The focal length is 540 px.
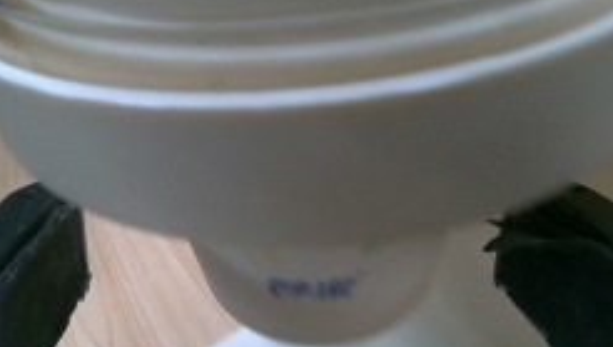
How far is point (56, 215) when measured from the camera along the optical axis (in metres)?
0.081

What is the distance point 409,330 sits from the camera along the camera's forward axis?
0.205 metres

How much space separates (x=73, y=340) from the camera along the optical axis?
0.763ft

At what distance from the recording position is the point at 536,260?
0.286 ft

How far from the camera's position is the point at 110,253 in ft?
0.882

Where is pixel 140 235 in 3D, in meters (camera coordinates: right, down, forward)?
(-0.087, 0.033, 0.277)

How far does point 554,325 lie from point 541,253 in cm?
1.1

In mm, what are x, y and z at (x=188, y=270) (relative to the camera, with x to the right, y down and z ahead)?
(-58, 47, 259)

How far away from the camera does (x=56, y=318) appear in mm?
79

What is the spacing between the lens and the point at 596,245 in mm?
78

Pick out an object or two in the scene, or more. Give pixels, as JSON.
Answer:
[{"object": "dispenser", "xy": [367, 148]}]

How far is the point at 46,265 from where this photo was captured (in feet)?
0.248
